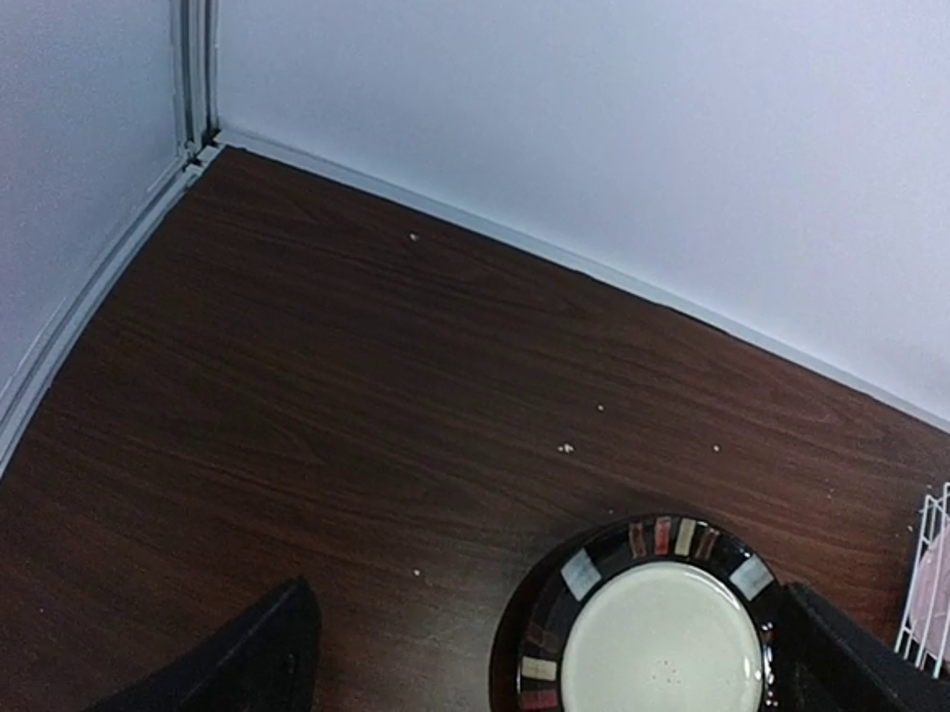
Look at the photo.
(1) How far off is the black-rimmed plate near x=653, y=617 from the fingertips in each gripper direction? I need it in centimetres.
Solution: Right: 7.3 cm; down: 22.0 cm; forward: 16.0 cm
